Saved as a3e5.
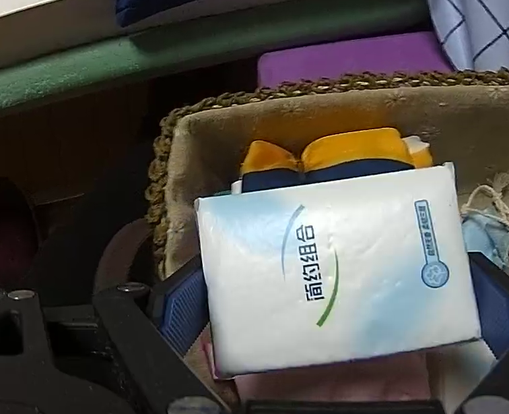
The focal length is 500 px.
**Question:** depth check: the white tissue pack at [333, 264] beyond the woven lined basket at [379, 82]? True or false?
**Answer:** false

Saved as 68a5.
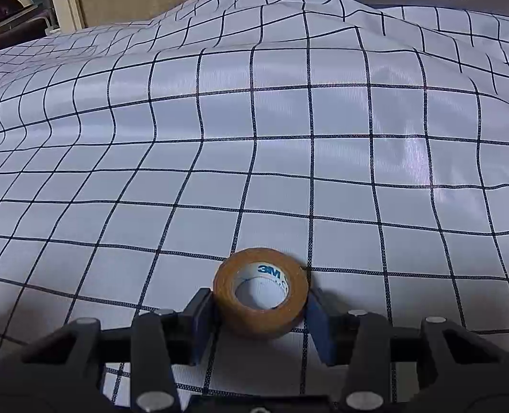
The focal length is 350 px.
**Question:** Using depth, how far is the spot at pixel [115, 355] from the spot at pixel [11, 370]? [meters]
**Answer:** 0.034

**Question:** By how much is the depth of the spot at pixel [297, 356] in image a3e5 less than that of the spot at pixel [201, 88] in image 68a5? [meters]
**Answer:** 0.122

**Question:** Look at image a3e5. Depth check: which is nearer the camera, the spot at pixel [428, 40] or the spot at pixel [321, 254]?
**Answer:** spot at pixel [321, 254]

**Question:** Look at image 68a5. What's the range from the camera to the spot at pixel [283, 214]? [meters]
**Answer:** 0.200

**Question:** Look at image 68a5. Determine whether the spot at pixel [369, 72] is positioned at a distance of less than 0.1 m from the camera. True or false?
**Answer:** false

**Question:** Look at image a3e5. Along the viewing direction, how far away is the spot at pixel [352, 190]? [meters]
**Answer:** 0.128

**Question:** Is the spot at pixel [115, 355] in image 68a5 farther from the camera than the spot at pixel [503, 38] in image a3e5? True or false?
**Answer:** false

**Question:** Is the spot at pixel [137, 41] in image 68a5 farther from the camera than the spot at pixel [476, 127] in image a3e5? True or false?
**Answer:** true

